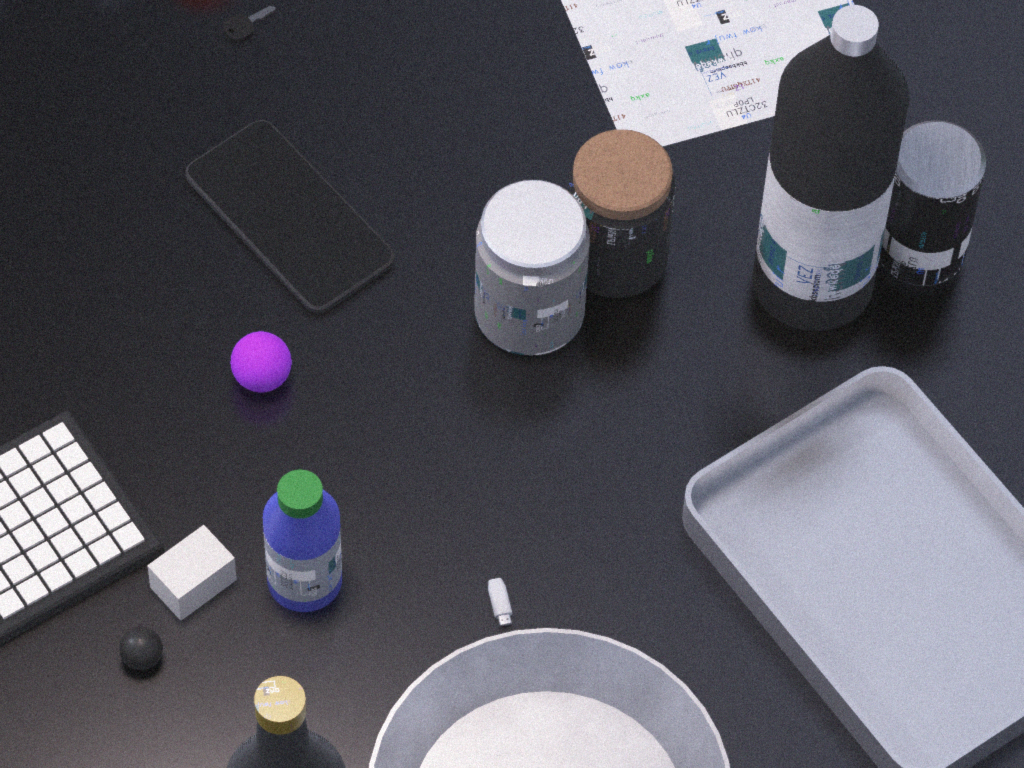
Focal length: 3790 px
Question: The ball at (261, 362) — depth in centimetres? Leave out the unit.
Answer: 265

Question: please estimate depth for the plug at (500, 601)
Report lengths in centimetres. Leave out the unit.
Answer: 260

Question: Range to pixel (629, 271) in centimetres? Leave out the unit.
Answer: 270

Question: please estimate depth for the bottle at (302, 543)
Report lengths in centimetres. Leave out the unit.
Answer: 252

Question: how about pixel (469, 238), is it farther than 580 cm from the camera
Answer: No.

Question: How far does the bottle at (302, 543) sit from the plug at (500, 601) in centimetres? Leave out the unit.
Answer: 16

